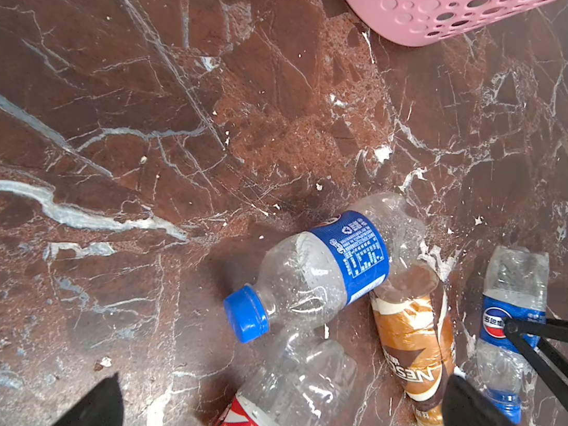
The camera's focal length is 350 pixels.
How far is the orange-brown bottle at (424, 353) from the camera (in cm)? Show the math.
Physical size ≈ 5.2 cm
Opposite edges: (388, 363), (453, 346)
Apparent size = √((453 - 388)² + (363 - 346)²) = 67 px
Depth = focal length · physical size / apparent size = 350 · 5.2 / 67 = 27.2 cm
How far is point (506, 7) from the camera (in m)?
0.249
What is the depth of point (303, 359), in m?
0.225
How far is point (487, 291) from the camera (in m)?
0.364
